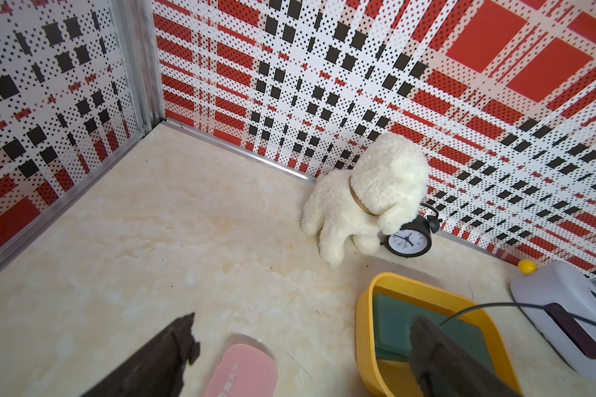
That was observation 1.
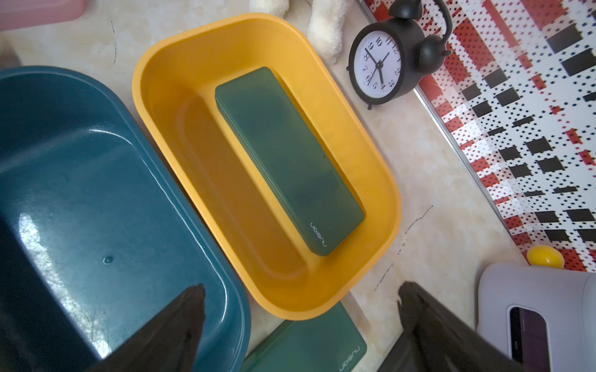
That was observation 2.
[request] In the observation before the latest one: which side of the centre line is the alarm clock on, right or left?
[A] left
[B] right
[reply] B
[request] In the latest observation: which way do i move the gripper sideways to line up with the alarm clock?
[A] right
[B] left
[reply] A
